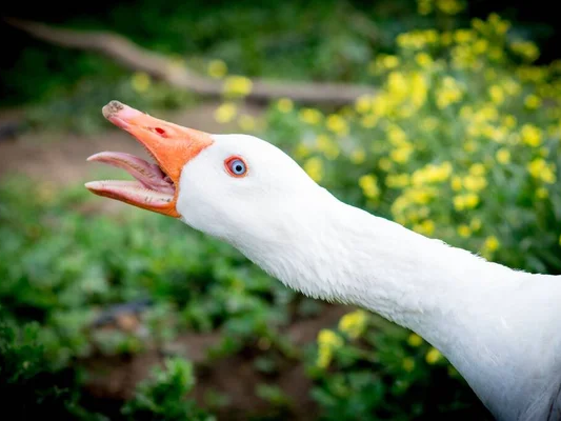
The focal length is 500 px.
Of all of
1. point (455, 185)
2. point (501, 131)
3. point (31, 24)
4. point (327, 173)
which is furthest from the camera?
point (31, 24)

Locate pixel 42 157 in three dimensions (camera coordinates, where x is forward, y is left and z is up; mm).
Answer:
(5990, 2822, 631)

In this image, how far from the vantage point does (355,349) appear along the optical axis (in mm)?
2819

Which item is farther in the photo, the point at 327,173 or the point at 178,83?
the point at 178,83

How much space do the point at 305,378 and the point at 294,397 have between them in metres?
0.16

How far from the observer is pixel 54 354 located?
304 centimetres

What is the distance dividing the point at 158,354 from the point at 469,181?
228 cm

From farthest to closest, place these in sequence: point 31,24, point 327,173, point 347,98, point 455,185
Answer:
point 31,24
point 347,98
point 327,173
point 455,185

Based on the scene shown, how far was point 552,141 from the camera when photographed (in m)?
3.01

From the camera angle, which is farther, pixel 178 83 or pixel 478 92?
pixel 178 83

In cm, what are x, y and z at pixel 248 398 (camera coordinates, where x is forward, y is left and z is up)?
(313, 20, -118)

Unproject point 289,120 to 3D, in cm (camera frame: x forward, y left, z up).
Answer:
(507, -10, 91)

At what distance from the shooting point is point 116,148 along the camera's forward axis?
20.0ft

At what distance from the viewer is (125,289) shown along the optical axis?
377cm

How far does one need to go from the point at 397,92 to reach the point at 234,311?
203 centimetres

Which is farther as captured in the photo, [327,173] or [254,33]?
[254,33]

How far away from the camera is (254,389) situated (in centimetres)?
318

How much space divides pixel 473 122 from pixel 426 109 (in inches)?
19.4

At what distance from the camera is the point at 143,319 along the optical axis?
358cm

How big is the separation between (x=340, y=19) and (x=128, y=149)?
11.5 feet

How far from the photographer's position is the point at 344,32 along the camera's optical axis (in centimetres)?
696

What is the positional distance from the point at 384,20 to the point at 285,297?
4.94 meters

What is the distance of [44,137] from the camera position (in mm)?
6416
